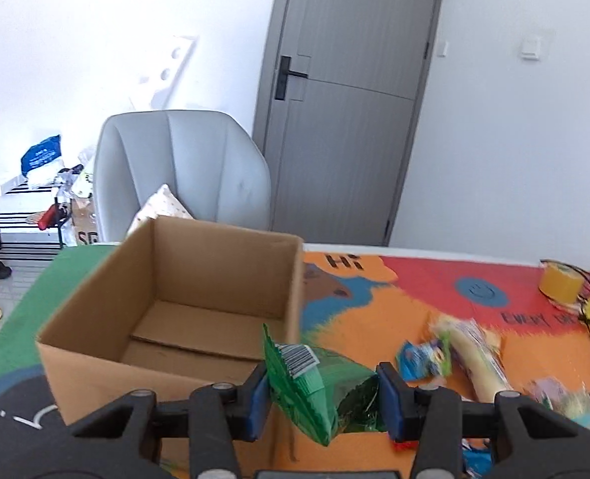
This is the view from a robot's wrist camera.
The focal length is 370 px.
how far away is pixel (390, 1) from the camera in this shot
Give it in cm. 162.6cm
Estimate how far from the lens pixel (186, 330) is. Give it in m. 0.341m
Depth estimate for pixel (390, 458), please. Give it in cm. 23.8cm
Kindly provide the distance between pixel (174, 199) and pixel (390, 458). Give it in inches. 29.9in
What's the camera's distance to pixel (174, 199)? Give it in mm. 854mm
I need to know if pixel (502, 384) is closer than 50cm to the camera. yes
